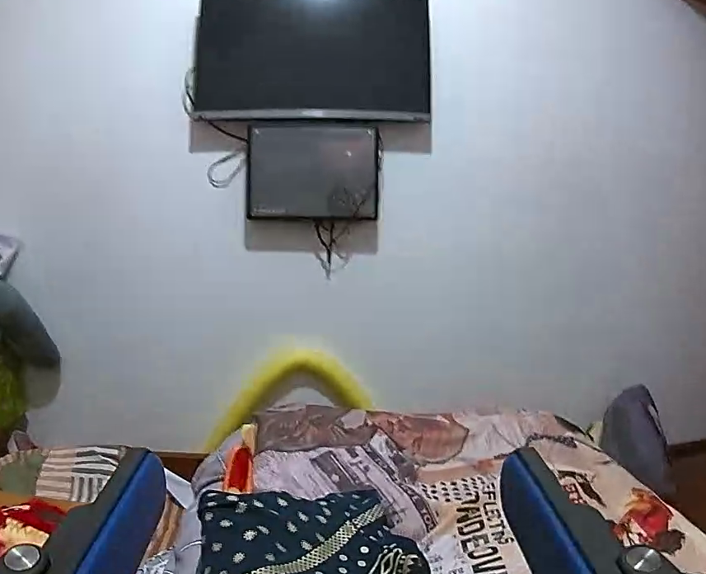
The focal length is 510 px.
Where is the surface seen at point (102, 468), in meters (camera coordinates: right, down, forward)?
(-0.537, 0.384, 0.939)

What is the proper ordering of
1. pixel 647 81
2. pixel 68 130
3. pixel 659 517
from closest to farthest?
1. pixel 659 517
2. pixel 68 130
3. pixel 647 81

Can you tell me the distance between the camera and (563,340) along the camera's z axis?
5.543 ft

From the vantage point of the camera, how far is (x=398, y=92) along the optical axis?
1.446 meters

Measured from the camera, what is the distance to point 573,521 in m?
0.082

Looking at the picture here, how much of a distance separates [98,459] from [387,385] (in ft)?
3.153

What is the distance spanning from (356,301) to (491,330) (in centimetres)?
47.0

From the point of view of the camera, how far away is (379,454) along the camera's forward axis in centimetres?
82.3

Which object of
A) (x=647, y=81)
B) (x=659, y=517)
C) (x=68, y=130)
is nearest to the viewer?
(x=659, y=517)

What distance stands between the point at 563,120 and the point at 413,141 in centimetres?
55.6

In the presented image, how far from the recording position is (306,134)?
1430 millimetres

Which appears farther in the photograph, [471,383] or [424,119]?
[471,383]

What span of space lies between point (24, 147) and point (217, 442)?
121.5 cm

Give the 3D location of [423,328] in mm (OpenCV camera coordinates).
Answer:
(228, 133, 1630)

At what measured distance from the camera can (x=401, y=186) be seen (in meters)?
1.558

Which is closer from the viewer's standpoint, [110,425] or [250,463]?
[250,463]

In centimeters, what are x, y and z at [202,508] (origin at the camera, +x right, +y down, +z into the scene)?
(-14.7, 21.5, 44.5)

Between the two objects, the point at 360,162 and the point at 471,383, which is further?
the point at 471,383

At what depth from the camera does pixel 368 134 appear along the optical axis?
1450 mm

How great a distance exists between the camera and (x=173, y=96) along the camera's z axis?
4.719 ft

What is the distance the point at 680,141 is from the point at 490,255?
97.7cm

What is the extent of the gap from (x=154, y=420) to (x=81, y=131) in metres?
0.996

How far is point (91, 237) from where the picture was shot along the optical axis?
4.822ft
